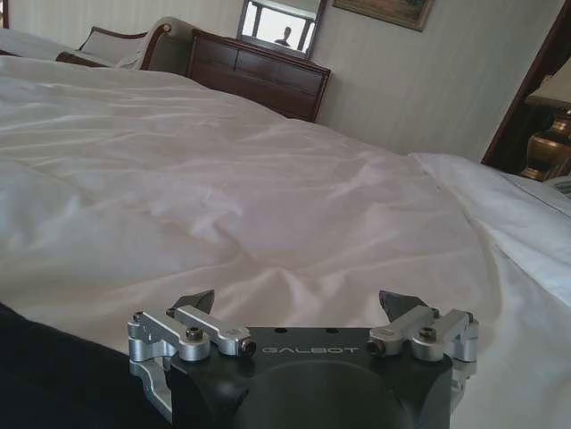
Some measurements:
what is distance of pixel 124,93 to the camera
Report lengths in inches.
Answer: 34.3 inches
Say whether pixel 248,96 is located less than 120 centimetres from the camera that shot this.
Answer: no
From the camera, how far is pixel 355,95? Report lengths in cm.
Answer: 318.4 centimetres
